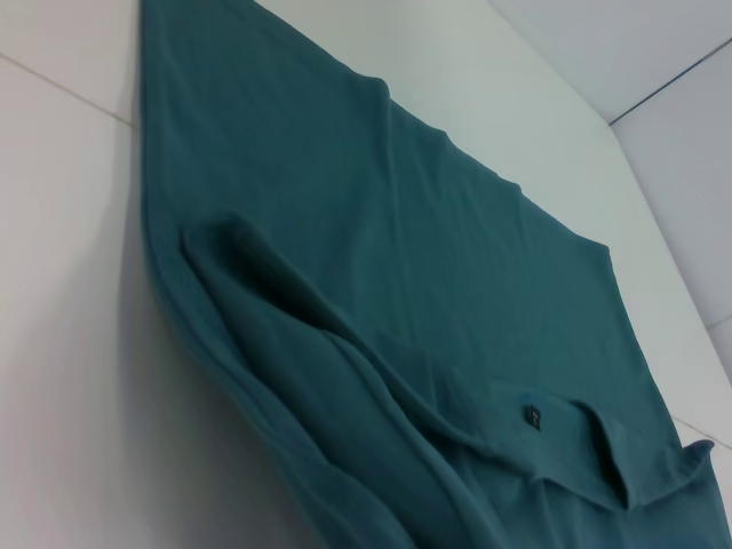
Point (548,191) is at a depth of 71.7 centimeters.
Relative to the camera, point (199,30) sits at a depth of 38.4 centimeters.
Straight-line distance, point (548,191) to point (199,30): 43.8 centimeters.
